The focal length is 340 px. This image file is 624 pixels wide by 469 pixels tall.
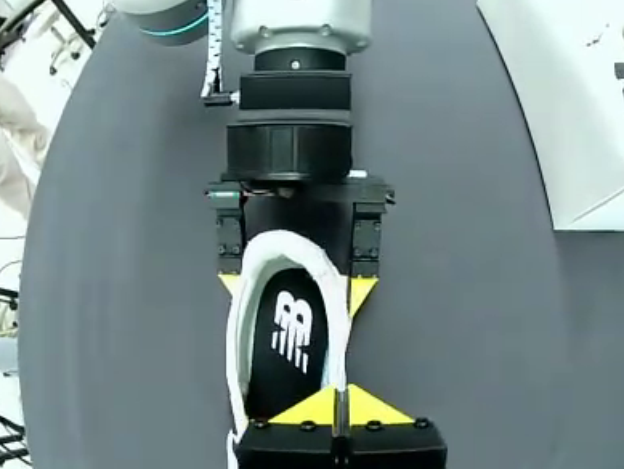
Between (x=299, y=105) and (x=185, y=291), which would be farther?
(x=185, y=291)

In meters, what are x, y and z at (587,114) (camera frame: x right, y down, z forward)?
(0.232, -0.111, 0.204)

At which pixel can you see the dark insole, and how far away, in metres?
[291, 341], 0.247 metres

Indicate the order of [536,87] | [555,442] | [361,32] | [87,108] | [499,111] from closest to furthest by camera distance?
[361,32], [555,442], [536,87], [499,111], [87,108]

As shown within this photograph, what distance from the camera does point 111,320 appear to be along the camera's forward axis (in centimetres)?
31.0

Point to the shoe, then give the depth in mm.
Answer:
(289, 272), 261 mm

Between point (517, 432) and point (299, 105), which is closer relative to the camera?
point (299, 105)

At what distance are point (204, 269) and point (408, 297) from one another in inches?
7.54

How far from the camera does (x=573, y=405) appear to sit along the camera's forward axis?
22.7cm

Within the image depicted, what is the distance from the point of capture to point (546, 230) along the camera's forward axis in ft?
0.93

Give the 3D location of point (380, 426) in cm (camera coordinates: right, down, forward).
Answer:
(1.8, 5.3, 8.1)

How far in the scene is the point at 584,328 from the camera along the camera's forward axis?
0.25 metres

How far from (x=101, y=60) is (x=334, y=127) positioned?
55.2cm

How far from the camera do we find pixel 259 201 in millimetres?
325

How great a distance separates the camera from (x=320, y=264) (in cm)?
19.8

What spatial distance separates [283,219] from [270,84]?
15.1 centimetres

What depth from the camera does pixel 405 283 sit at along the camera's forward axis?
0.29 meters

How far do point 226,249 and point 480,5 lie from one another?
0.49 meters

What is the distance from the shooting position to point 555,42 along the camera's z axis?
0.744 ft
